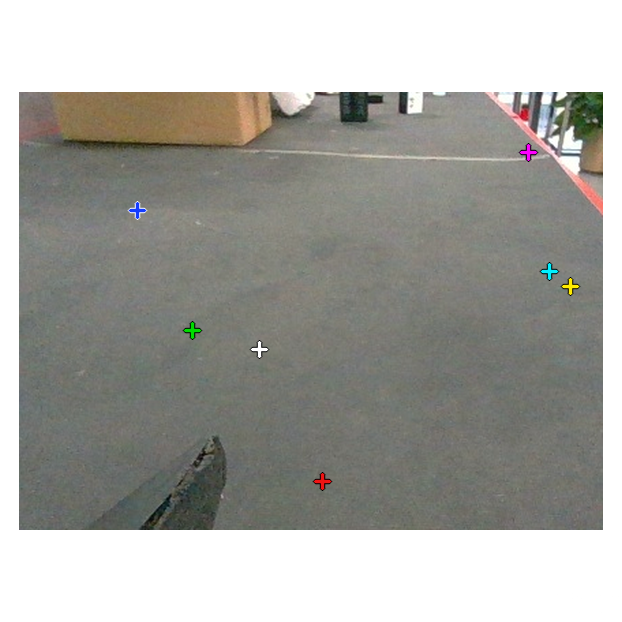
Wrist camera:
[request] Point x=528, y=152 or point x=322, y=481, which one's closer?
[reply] point x=322, y=481
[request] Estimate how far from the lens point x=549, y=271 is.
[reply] ~70.1 cm
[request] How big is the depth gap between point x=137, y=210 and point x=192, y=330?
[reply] ~38.2 cm
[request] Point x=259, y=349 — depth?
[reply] ~54.7 cm
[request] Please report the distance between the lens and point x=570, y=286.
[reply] ~66.1 cm
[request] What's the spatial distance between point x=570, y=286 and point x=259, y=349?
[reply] ~40.2 cm
